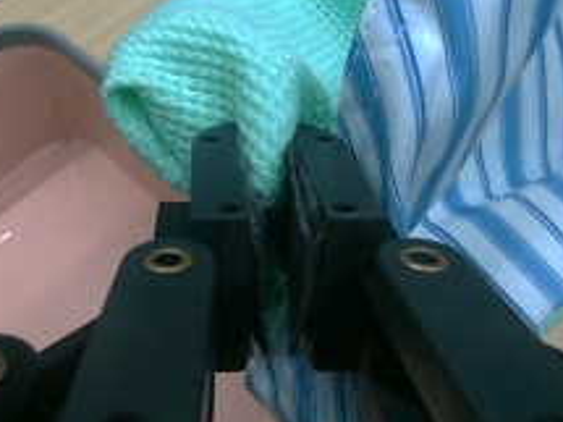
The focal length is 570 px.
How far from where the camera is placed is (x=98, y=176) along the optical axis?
1.082 ft

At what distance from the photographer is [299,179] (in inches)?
3.73

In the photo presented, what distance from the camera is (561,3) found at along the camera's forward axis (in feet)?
0.371

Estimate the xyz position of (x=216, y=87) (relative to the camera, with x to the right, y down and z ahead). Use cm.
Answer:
(-1.3, -2.3, 10.6)

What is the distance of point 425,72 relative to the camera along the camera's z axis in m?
0.106

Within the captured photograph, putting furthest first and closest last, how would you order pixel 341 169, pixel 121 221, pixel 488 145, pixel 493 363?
1. pixel 121 221
2. pixel 488 145
3. pixel 341 169
4. pixel 493 363

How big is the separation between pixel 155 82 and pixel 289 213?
3.6 cm

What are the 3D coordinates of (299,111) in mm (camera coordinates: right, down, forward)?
(3, -20, 112)

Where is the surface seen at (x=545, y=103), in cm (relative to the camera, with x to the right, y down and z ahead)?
(5.2, -2.2, 11.8)

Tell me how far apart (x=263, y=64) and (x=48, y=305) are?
0.237 m

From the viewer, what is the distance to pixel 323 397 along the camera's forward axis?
9.5cm

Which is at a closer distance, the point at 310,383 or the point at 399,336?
the point at 399,336

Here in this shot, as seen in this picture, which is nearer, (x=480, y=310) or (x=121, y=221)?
(x=480, y=310)

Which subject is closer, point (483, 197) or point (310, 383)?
point (310, 383)

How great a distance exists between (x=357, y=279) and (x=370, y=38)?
0.049m

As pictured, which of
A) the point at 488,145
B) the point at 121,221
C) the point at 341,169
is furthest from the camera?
the point at 121,221

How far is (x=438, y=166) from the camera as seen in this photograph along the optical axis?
111 mm

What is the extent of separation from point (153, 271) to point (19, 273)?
0.263 meters

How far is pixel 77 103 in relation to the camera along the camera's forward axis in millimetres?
305

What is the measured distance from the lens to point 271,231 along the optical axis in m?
0.104

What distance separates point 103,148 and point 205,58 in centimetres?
24.8

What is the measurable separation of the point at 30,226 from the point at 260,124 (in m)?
0.256

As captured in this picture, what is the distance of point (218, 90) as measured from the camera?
0.106m
